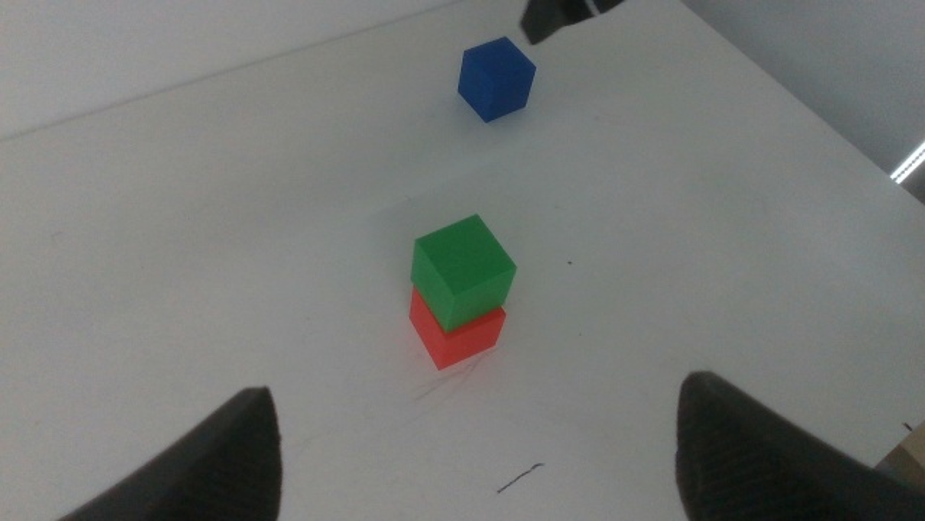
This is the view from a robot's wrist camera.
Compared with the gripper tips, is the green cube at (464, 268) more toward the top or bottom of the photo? Top.
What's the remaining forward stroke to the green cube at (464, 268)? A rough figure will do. Approx. 12 inches.
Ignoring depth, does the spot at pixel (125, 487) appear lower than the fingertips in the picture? Yes.
